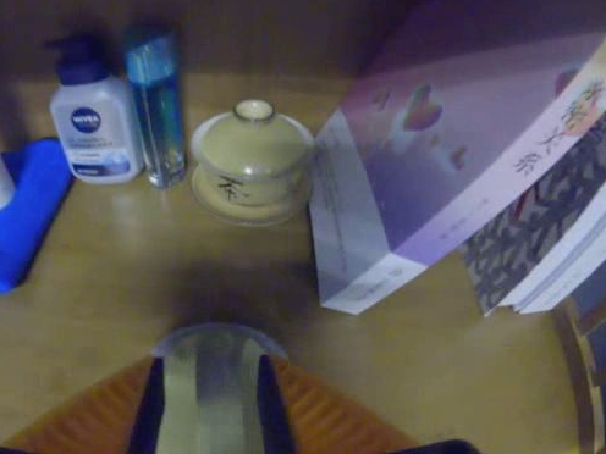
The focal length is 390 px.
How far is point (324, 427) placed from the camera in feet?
0.314

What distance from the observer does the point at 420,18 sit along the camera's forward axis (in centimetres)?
20.6

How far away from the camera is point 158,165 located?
27.0 cm

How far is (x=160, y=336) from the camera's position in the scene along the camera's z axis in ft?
0.662

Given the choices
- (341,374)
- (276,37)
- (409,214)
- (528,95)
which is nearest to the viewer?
(528,95)

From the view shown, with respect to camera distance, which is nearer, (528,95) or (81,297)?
(528,95)

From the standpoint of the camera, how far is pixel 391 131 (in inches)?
8.40

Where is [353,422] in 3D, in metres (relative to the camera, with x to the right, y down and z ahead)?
(0.017, 0.063, 0.098)

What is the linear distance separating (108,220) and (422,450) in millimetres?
254

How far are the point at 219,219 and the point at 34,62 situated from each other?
0.194 meters

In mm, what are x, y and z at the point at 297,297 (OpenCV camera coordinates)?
(-2, 48, 234)

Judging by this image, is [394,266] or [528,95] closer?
[528,95]

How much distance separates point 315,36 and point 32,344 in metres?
0.283

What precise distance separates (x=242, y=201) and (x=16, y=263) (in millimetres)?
157

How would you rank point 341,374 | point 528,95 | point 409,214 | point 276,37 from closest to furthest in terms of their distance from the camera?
point 528,95 → point 409,214 → point 341,374 → point 276,37

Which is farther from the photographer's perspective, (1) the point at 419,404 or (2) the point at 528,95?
(1) the point at 419,404

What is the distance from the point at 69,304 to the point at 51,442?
0.507ft

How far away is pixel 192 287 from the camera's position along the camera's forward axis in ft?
0.748

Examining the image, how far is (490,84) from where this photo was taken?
149 mm

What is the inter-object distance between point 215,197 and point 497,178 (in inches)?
6.93

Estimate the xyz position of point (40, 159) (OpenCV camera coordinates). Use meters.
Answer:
(-0.204, -0.061, 0.256)

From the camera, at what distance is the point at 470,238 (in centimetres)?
26.8

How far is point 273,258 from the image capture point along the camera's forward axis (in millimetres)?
253
